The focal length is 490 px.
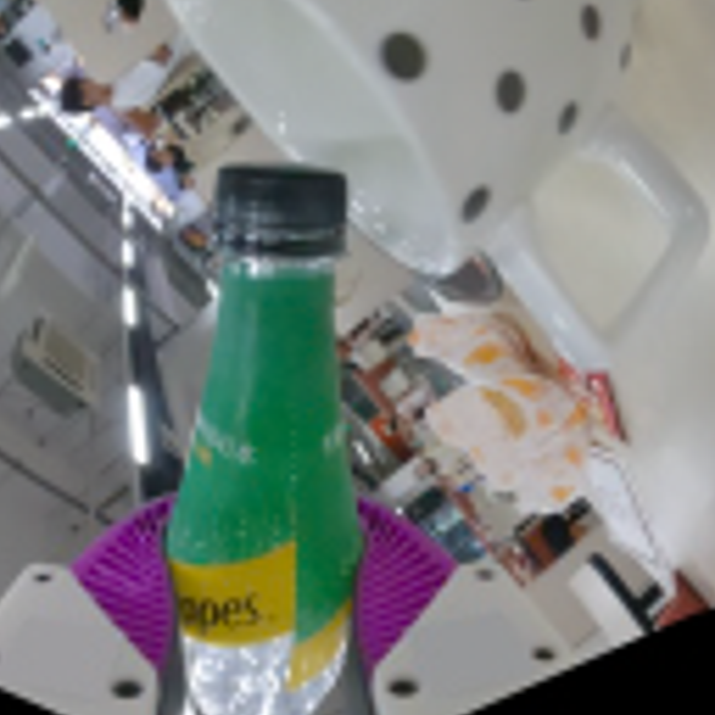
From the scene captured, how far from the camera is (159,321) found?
7.132m

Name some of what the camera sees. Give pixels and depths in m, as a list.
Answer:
- spotted jug (432, 36): 0.068 m

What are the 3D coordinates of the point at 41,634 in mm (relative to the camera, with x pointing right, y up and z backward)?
(-54, -54, -64)

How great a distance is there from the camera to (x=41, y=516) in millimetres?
3428

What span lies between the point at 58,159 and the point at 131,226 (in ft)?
5.231

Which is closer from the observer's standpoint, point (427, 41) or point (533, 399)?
point (427, 41)

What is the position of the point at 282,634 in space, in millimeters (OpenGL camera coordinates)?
(-16, -72, -110)

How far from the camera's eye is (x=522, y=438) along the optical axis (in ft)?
1.202

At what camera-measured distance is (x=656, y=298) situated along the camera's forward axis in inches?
7.00

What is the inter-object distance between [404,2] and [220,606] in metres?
0.130

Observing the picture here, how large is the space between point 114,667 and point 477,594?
0.232 ft

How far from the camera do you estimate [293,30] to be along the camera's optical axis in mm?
111

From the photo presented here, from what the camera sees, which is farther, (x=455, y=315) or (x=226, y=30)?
(x=455, y=315)

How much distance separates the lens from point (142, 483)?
3738 millimetres

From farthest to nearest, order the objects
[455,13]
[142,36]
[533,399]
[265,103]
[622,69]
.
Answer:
[142,36] → [533,399] → [265,103] → [622,69] → [455,13]

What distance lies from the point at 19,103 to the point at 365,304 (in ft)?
23.621

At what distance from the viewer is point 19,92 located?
15.983ft

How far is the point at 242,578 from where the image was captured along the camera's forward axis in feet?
0.335
